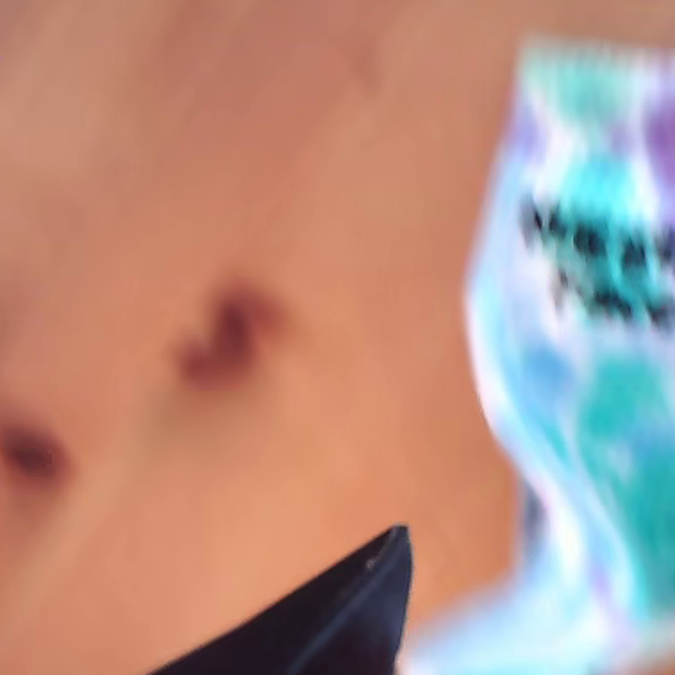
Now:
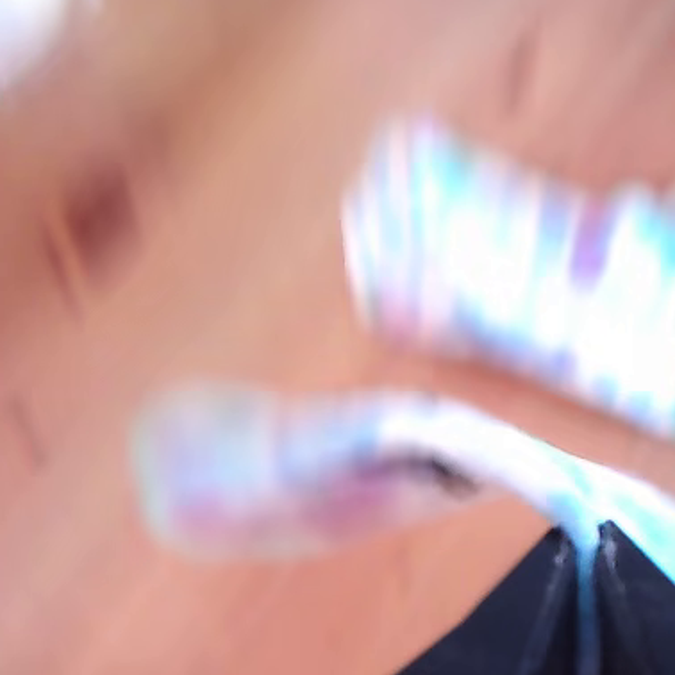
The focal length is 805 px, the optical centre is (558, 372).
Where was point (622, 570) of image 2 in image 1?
on the gripper
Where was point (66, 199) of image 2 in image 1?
out of view
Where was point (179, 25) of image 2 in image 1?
out of view
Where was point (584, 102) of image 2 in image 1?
out of view
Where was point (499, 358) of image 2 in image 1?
out of view
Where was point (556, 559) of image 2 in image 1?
on the gripper
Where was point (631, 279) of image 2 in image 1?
out of view
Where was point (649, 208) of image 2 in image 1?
out of view
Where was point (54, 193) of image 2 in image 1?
out of view
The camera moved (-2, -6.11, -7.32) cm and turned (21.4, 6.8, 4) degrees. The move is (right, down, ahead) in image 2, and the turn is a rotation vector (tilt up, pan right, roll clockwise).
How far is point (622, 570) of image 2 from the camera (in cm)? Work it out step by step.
Match in image 1: it moves with the camera, so can't triangulate
Depth ≈ 11.1 cm
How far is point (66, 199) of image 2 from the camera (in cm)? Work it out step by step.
Match in image 1: out of view, so can't triangulate
Depth ≈ 35.1 cm
